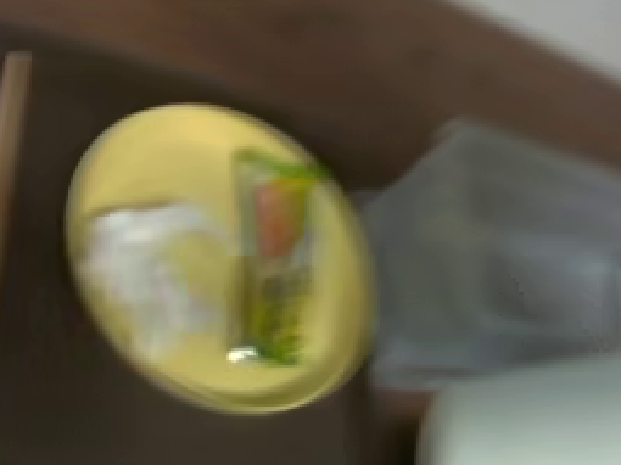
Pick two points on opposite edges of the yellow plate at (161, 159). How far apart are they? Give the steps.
Actual span ~ 18.2 cm
Edge pixels: (191, 107), (242, 412)
Span in the image = sqrt((242 - 191)**2 + (412 - 107)**2) = 309 px
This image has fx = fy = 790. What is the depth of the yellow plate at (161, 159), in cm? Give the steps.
Depth = focal length * actual span / span in the image = 790 * 18.2 / 309 = 46.5 cm
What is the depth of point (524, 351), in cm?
55.6
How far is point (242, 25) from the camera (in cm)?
54.1
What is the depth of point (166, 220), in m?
0.407
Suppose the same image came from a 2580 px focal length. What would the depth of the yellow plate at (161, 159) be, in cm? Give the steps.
Depth = focal length * actual span / span in the image = 2580 * 18.2 / 309 = 152.0 cm
